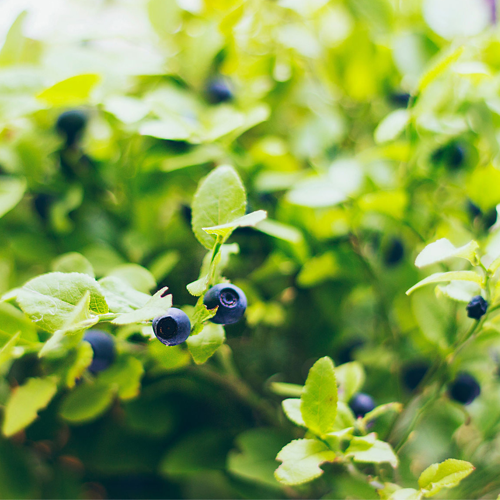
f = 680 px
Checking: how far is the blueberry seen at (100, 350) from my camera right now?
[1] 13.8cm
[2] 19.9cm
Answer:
[1] 13.8cm
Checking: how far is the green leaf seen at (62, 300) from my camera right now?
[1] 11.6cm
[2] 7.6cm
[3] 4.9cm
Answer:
[1] 11.6cm
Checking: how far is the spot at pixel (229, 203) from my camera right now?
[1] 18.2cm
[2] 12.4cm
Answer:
[2] 12.4cm
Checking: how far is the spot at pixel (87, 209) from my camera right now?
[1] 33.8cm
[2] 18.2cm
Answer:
[2] 18.2cm
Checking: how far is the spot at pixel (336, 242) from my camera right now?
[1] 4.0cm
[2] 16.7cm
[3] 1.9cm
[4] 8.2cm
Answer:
[2] 16.7cm
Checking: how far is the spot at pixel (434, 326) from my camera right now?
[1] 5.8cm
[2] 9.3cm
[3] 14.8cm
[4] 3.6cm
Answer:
[3] 14.8cm
